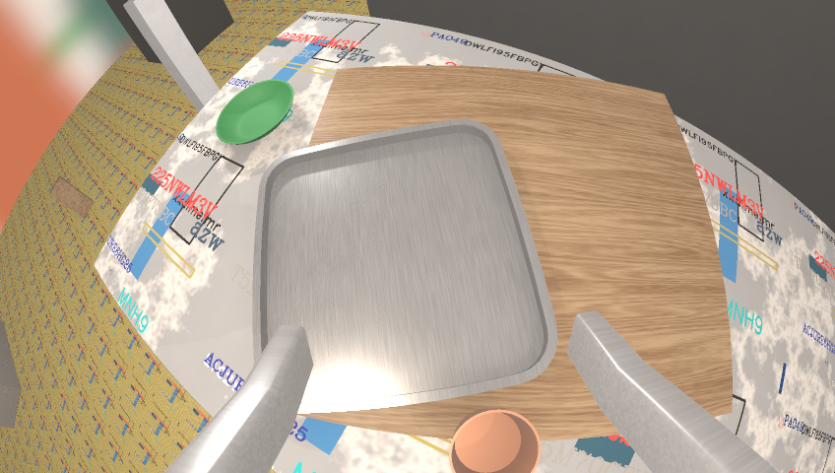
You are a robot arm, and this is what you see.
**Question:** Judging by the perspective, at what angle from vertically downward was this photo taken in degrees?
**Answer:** 25°

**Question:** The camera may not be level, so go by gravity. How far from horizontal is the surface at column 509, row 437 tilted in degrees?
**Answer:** 0°

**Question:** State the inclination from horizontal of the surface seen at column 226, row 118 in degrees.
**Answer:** 48°

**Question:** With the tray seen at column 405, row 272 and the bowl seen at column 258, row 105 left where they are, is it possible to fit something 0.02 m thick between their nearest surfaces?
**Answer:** yes

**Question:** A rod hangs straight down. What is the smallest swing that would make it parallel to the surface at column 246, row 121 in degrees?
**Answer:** 89°

